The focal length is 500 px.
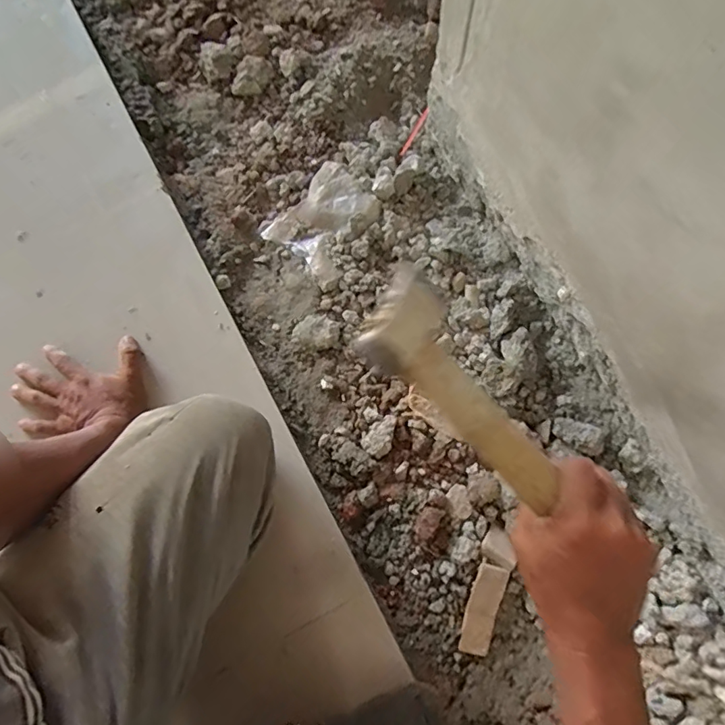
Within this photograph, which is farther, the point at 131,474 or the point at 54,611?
the point at 131,474

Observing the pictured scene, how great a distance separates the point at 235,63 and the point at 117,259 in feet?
1.050

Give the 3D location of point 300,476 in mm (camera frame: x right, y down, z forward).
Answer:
(-69, 127, 563)

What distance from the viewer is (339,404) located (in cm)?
61.0

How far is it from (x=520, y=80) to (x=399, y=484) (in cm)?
42.1

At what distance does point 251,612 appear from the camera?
0.549 metres

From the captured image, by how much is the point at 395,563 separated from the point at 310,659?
0.133 metres

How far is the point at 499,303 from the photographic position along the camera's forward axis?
603mm

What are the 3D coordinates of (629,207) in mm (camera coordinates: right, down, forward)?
(206, -119, 389)

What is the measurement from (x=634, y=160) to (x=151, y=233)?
1.754ft

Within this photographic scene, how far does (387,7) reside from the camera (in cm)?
71.9

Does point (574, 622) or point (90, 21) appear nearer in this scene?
point (574, 622)

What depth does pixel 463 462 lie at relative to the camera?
588 mm

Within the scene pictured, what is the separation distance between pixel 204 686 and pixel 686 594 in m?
0.520

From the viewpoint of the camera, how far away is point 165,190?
2.144ft

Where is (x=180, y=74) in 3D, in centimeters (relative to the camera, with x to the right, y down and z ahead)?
(-25.6, -40.5, 70.9)

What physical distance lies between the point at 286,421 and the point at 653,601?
1.486ft

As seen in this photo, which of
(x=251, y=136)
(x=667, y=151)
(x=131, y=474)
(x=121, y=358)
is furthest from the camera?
(x=251, y=136)

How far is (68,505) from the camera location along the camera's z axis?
1.373 feet

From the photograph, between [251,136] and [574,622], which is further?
[251,136]

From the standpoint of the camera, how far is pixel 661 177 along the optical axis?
346 millimetres

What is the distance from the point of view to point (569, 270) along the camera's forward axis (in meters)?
0.510

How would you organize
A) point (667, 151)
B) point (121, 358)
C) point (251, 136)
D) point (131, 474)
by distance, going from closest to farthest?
1. point (667, 151)
2. point (131, 474)
3. point (121, 358)
4. point (251, 136)
